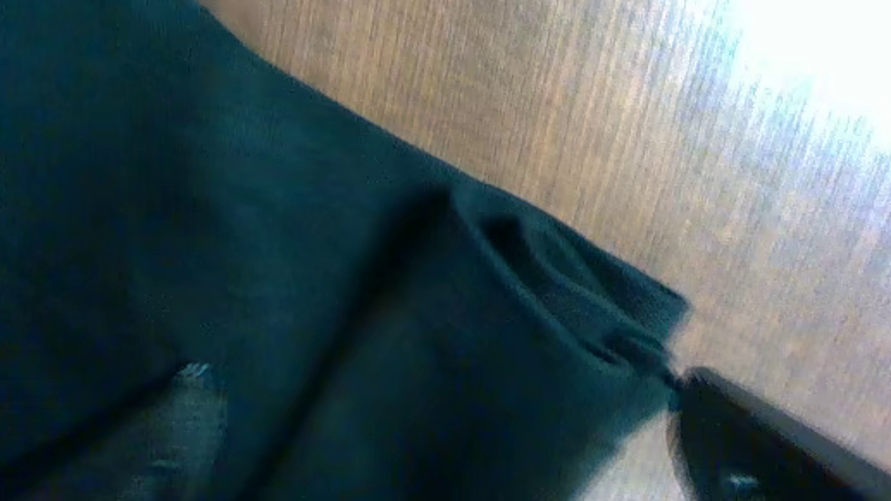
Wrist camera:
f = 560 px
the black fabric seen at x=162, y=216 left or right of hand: left
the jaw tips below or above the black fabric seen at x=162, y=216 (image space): below
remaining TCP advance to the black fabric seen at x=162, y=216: 2.2 inches
